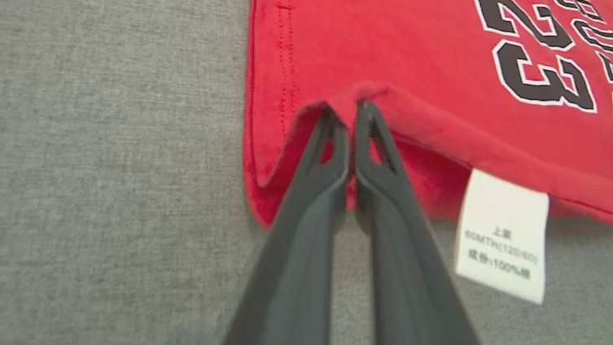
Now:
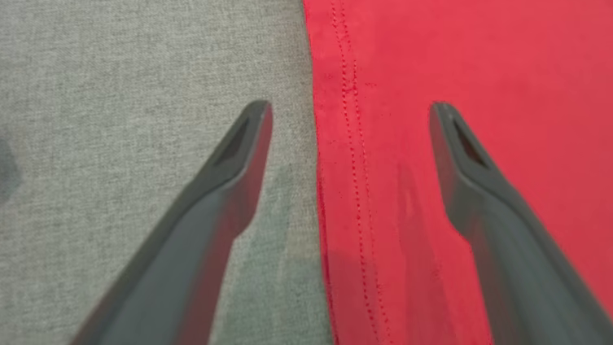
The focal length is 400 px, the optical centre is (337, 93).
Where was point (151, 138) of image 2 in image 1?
out of view
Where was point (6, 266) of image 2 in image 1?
out of view
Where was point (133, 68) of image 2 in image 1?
out of view
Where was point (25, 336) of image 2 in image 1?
out of view
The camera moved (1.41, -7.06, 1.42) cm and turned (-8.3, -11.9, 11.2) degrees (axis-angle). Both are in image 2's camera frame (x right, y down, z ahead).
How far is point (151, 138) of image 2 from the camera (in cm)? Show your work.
Same point in image 1: out of view, so can't triangulate
Depth ≈ 15.6 cm
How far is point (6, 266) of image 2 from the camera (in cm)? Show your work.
Same point in image 1: out of view, so can't triangulate
Depth ≈ 13.2 cm
